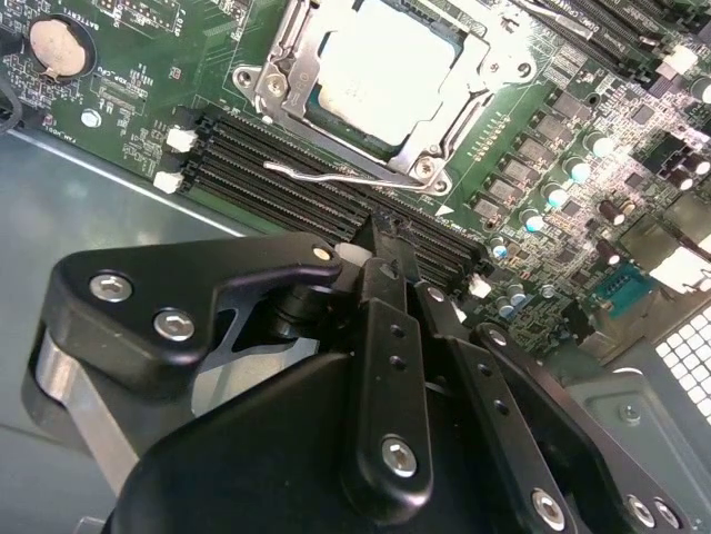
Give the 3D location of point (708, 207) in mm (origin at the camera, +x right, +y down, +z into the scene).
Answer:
(148, -24, 182)

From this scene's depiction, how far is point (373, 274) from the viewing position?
0.117m

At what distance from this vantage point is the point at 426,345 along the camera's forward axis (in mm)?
107

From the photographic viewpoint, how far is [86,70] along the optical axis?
0.171m

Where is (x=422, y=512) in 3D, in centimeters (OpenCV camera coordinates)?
(1.0, 3.5, 6.3)

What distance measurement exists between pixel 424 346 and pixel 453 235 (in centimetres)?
11.0

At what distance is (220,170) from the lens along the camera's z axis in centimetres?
19.3

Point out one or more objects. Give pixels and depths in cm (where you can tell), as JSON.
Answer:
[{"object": "thin wire locking lever", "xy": [323, 177]}, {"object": "cpu cover", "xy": [291, 88], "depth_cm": 17.0}]

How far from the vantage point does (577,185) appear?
19.4cm

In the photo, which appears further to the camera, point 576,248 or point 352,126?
point 576,248

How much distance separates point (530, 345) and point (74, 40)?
258 mm

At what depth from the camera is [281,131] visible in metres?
0.185

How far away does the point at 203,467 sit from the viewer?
5.5cm

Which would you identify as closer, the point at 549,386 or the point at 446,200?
the point at 549,386

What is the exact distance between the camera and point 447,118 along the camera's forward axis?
17.5 centimetres

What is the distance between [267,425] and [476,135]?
156mm

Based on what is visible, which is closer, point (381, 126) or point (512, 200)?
point (381, 126)
